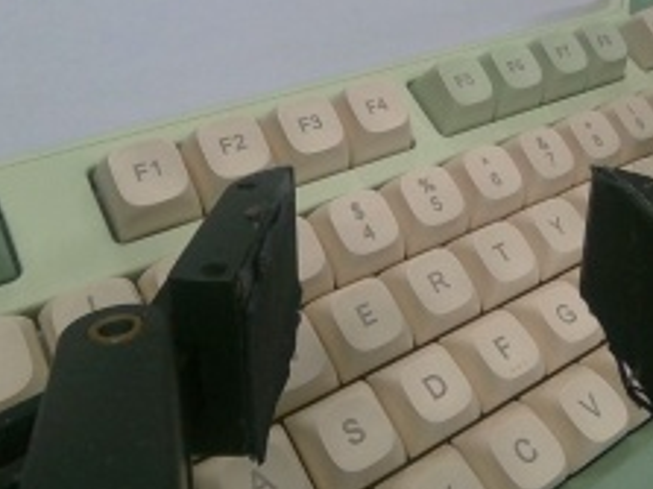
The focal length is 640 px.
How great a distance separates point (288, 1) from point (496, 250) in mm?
136

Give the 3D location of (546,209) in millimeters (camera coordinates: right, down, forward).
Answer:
(54, -9, 153)

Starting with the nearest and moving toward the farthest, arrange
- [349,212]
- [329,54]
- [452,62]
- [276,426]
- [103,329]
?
1. [103,329]
2. [276,426]
3. [349,212]
4. [452,62]
5. [329,54]

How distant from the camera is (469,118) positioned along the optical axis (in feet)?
0.542

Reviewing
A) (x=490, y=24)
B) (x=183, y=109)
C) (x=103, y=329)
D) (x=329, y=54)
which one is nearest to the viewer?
(x=103, y=329)

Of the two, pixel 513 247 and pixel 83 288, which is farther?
pixel 513 247

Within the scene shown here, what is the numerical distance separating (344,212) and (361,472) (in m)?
0.053

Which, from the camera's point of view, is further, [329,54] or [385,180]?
[329,54]

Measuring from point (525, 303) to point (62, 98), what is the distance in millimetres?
142

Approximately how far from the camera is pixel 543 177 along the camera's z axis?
15.6 cm

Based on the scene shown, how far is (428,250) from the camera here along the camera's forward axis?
144mm

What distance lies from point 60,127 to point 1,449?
134 millimetres

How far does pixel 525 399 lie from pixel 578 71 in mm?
101

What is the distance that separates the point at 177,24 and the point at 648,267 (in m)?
0.180

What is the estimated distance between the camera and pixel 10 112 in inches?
7.17

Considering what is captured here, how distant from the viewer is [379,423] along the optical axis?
0.390 feet

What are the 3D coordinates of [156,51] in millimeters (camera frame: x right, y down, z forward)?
(-54, -62, 205)

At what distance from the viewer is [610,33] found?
0.614 feet

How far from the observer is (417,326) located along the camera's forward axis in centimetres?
13.2

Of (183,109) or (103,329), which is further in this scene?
(183,109)

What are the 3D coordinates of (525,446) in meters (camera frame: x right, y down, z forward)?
(0.038, 0.039, 0.121)

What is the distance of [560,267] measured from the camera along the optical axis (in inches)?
5.86

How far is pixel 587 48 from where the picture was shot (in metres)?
0.184
